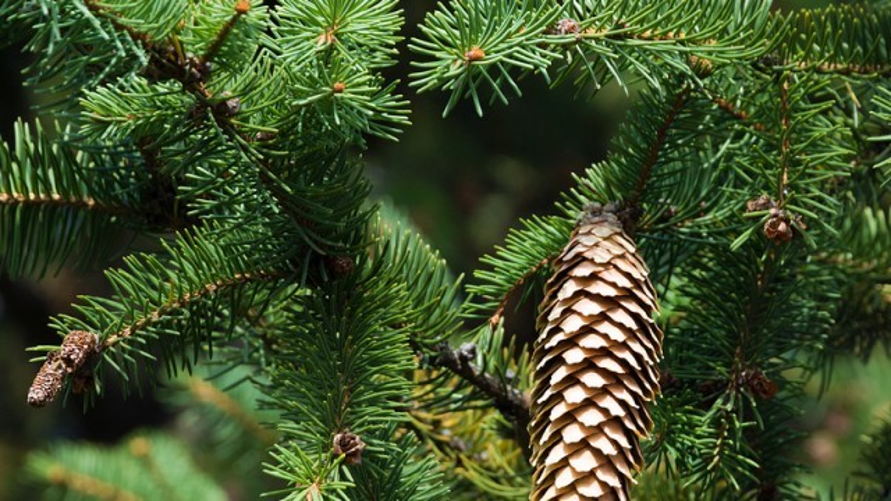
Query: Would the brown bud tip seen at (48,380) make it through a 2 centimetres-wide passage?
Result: yes
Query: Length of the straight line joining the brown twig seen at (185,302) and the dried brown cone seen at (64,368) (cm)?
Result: 5 centimetres
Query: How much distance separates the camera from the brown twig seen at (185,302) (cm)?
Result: 54 centimetres
